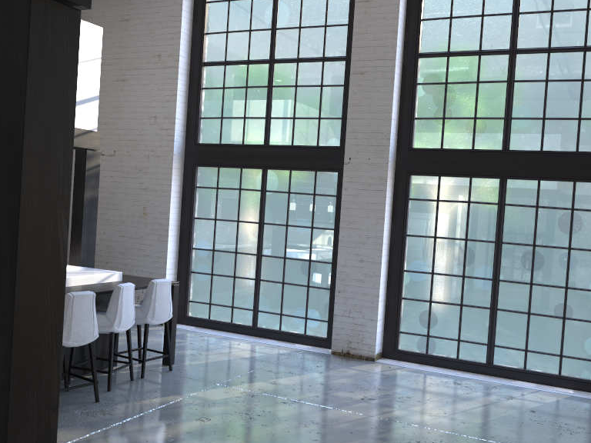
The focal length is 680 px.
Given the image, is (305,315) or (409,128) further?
(305,315)

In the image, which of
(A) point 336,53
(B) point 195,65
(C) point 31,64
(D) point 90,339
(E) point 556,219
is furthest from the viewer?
(B) point 195,65

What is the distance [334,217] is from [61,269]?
694 centimetres

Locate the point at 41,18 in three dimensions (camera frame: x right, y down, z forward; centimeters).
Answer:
(-58, -46, 155)

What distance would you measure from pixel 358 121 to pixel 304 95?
1000mm

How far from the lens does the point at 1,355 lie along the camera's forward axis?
155 centimetres

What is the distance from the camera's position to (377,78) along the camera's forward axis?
7.96 metres

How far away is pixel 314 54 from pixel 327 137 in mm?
1078

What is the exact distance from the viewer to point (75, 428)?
4.99 metres

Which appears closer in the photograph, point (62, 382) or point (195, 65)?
point (62, 382)

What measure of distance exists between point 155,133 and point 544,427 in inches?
240

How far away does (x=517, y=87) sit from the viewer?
24.9ft

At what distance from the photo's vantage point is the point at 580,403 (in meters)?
6.74

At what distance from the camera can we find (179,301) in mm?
9447

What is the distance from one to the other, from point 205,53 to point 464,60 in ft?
11.6

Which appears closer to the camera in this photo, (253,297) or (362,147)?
(362,147)

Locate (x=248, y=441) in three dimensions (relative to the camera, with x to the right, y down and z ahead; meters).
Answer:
(-0.34, 1.61, 5.00)

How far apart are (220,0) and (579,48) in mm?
4620

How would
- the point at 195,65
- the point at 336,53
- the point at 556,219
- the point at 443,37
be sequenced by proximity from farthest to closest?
the point at 195,65
the point at 336,53
the point at 443,37
the point at 556,219

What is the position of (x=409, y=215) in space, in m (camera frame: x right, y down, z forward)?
(1.35, -0.07, 8.11)

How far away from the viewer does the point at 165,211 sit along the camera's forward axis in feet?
30.3

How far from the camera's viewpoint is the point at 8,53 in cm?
155

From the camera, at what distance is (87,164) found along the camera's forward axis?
23.3 feet
